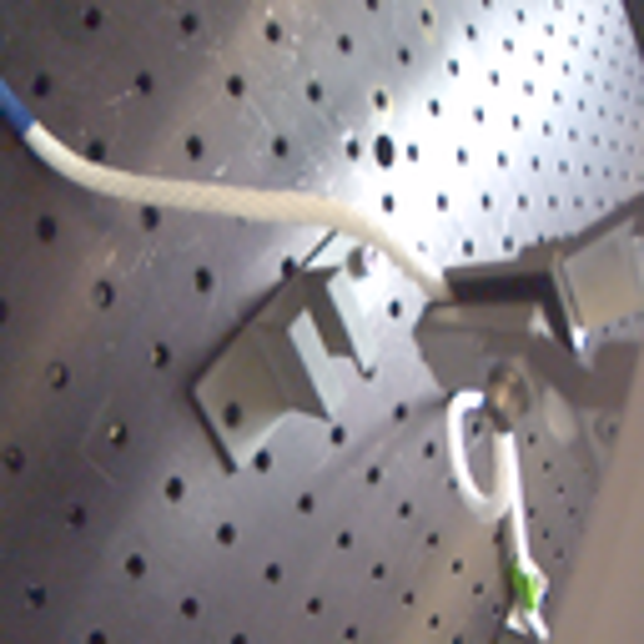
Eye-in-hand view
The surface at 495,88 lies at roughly 0.269 m from the camera.
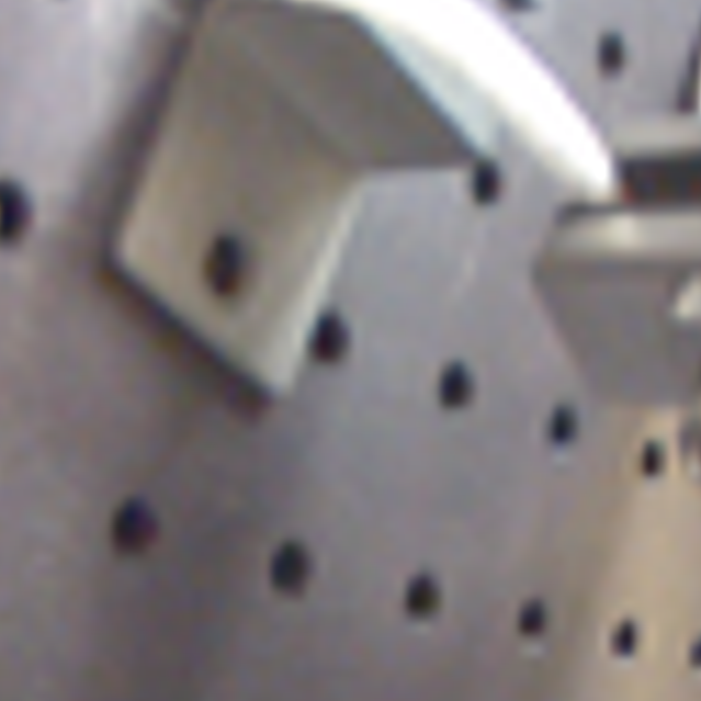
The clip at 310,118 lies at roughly 0.157 m from the camera.
